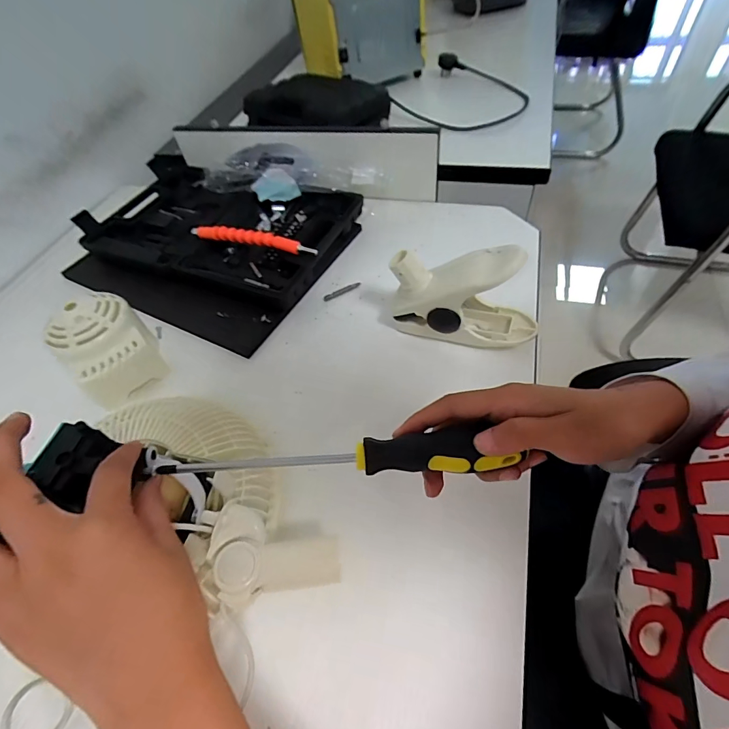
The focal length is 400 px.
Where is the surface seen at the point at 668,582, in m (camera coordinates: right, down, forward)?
(0.172, 0.123, 0.226)

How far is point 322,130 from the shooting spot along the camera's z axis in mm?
546

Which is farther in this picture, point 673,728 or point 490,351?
point 490,351

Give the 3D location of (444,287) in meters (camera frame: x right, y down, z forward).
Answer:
(0.075, -0.072, 0.375)

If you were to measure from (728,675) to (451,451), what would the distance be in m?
0.15

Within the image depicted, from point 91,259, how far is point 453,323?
0.50m

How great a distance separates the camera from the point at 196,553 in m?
0.28

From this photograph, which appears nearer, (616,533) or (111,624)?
(111,624)

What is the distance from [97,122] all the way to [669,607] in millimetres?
901

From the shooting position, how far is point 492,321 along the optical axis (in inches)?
16.66

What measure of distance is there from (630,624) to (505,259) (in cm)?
26.7

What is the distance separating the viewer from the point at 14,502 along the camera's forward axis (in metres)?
0.17

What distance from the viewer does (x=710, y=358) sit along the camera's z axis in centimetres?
29.7

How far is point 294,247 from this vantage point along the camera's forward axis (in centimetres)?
46.7

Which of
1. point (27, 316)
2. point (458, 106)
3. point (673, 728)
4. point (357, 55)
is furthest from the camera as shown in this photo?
point (458, 106)

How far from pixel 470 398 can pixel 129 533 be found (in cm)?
19.4

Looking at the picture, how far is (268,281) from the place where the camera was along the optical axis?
18.17 inches

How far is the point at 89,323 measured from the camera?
383 mm

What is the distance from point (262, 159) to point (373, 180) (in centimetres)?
15.3

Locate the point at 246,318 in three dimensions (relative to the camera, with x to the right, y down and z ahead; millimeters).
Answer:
(-134, -53, 457)

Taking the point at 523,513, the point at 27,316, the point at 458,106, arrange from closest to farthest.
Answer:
the point at 523,513
the point at 27,316
the point at 458,106

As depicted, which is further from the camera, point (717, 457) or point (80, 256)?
point (80, 256)

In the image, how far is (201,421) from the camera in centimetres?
33.4
